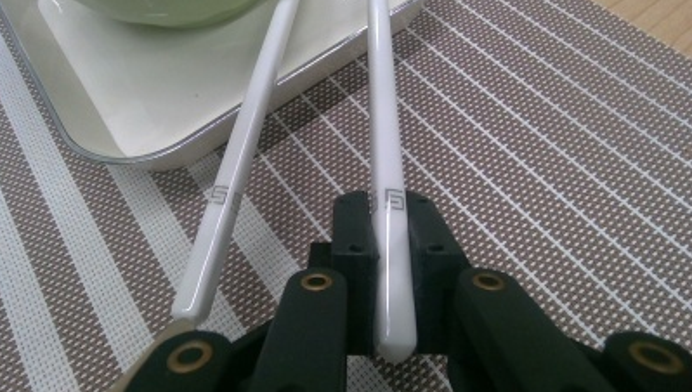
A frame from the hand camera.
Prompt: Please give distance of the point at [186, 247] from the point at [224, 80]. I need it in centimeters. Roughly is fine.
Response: The segment joining the point at [186, 247] and the point at [224, 80] has a length of 6 cm.

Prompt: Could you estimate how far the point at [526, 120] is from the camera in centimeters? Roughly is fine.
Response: Along the camera's viewing axis, the point at [526, 120] is 13 cm out.

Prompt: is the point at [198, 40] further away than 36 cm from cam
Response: No.

